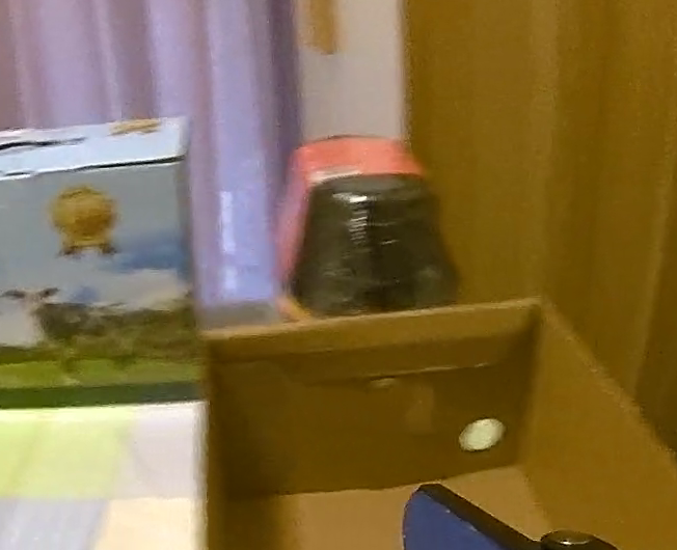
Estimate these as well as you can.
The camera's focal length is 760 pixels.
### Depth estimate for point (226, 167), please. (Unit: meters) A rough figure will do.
Close to 1.42 m.

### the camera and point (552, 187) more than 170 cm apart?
no

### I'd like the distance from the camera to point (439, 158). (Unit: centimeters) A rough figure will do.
I'd estimate 70 cm.

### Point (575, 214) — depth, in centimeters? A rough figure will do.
Roughly 75 cm from the viewpoint.

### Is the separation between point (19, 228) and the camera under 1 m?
yes

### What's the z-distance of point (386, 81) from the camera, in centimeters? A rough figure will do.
Maybe 74 cm.

